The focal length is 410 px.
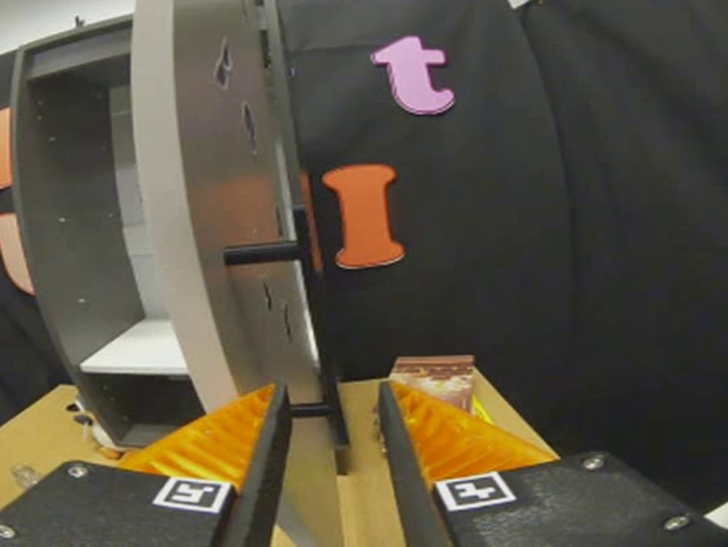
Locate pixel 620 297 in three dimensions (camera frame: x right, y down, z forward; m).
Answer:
(0.727, 0.091, 0.954)

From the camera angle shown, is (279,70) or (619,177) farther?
(619,177)

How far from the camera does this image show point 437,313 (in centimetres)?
106.1

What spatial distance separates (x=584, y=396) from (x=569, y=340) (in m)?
0.234

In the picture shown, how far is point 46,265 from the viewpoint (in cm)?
46.2

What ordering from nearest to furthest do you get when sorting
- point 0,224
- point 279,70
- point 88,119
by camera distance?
point 279,70 → point 88,119 → point 0,224

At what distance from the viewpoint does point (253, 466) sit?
91mm

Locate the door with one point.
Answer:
[211, 229]

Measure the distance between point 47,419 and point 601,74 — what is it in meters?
1.855

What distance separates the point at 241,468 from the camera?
90mm

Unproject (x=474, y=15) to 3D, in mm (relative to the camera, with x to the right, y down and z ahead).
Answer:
(345, -822, 886)

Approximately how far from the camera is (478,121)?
95.6 cm

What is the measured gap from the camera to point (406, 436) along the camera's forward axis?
4.31 inches

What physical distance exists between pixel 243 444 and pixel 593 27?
4.207 ft

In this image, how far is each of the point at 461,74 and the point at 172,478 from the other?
1.118 meters

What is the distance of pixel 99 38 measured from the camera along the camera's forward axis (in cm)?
40.2

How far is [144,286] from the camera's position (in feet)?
2.685

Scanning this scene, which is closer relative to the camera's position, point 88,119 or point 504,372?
point 88,119
